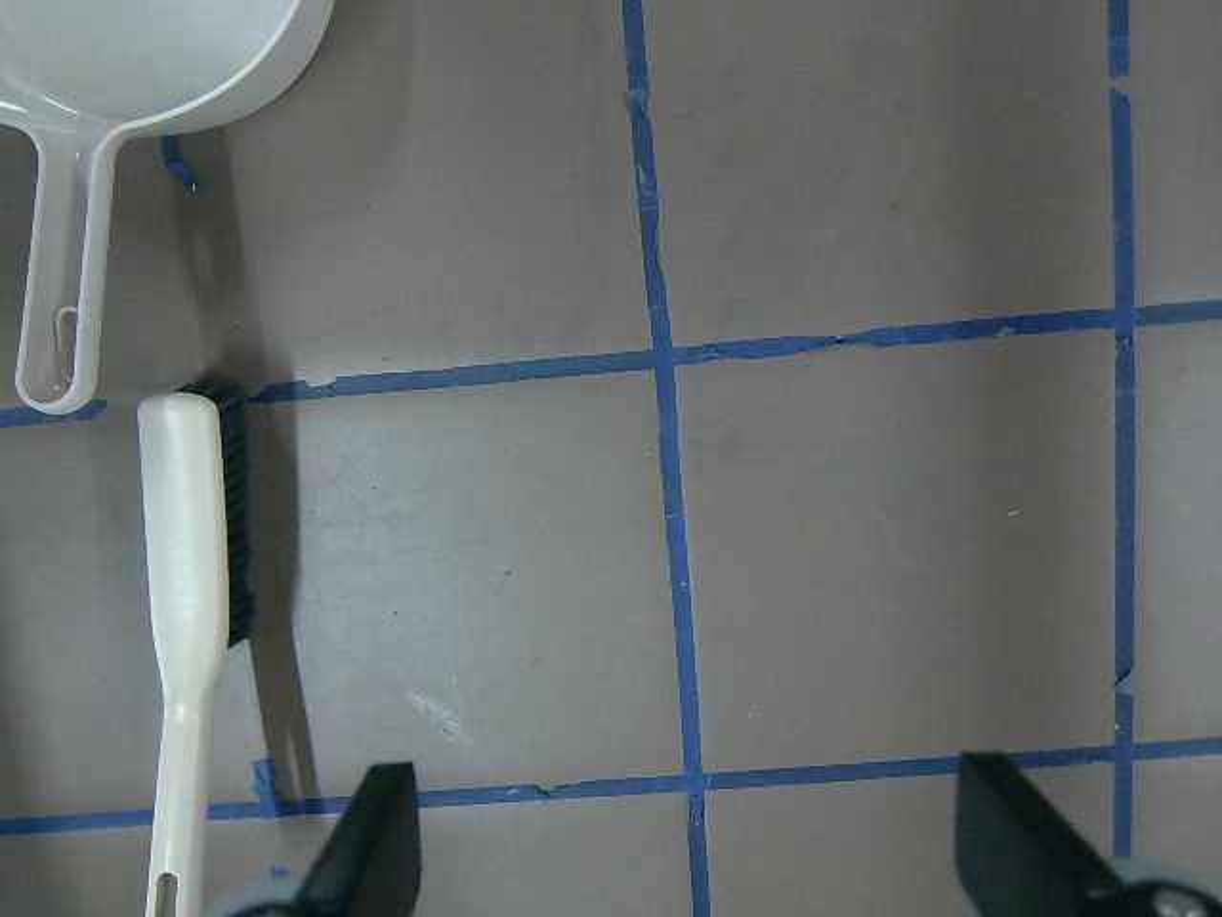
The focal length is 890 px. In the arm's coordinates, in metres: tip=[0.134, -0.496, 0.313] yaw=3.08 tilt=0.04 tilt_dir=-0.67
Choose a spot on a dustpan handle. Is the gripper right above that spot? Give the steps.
Dustpan handle: pixel (65, 281)
Going straight down, the gripper lands at: (659, 514)
Gap right in the picture ≈ -0.268 m
Gap up in the picture ≈ 0.121 m
Picture right, in the arm's axes = (cos(yaw), sin(yaw)) = (cos(3.08), sin(3.08)) = (-0.998, 0.062)
Picture up, in the arm's axes = (-sin(yaw), cos(yaw)) = (-0.062, -0.998)
Move = gap right × picture right + gap up × picture up = -0.268 × (-0.998, 0.062) + 0.121 × (-0.062, -0.998) = (0.260, -0.137) m
Target = tip + move = (0.134, -0.496) + (0.260, -0.137) = (0.394, -0.633) m
Length of the move = √(0.260² + (-0.137)²) = 0.294 m
Lined up (within 0.02 m)? 0.294 ≥ 0.02, so no
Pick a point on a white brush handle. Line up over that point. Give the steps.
White brush handle: pixel (180, 428)
Going straight down, the gripper lands at: (659, 514)
Gap right in the picture ≈ -0.228 m
Gap up in the picture ≈ 0.053 m
Picture right, in the arm's axes = (cos(yaw), sin(yaw)) = (cos(3.08), sin(3.08)) = (-0.998, 0.062)
Picture up, in the arm's axes = (-sin(yaw), cos(yaw)) = (-0.062, -0.998)
Move = gap right × picture right + gap up × picture up = -0.228 × (-0.998, 0.062) + 0.053 × (-0.062, -0.998) = (0.224, -0.067) m
Target = tip + move = (0.134, -0.496) + (0.224, -0.067) = (0.358, -0.563) m
Length of the move = √(0.224² + (-0.067)²) = 0.234 m
Already lined up (within 0.02 m)? 0.234 ≥ 0.02, so no
